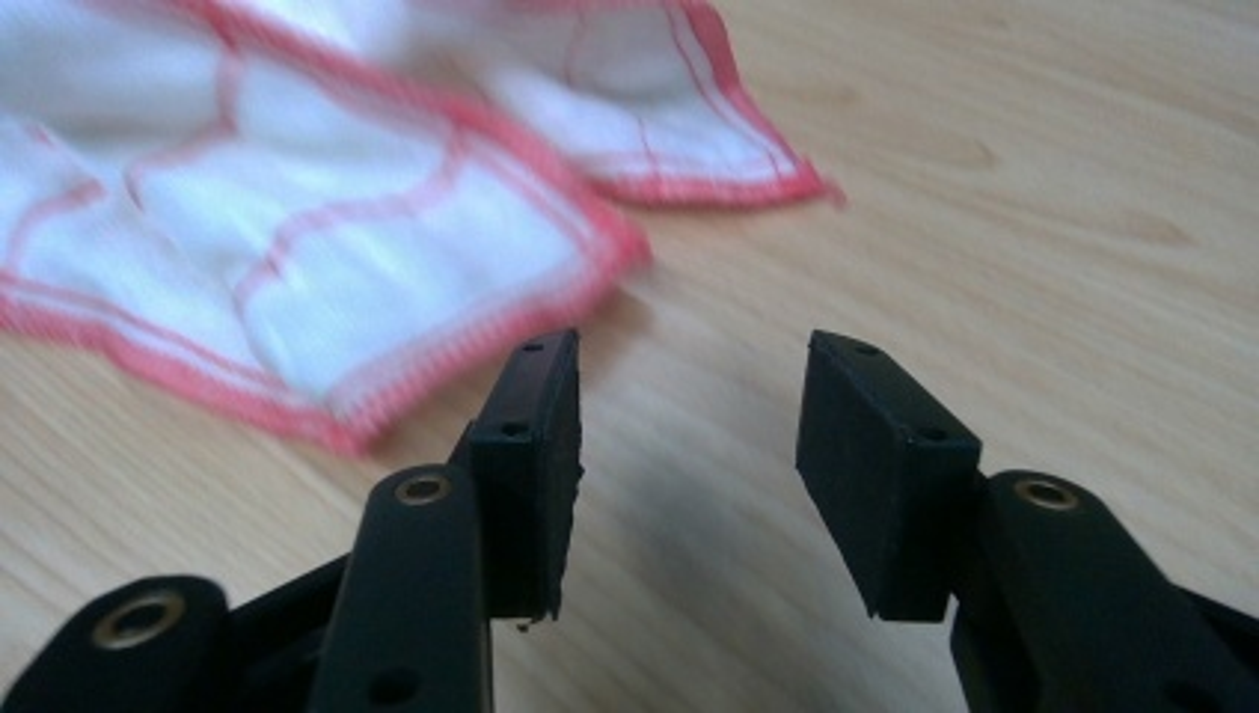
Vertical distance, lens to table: 5 inches
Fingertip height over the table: 1 inch
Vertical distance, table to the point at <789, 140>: 0 inches
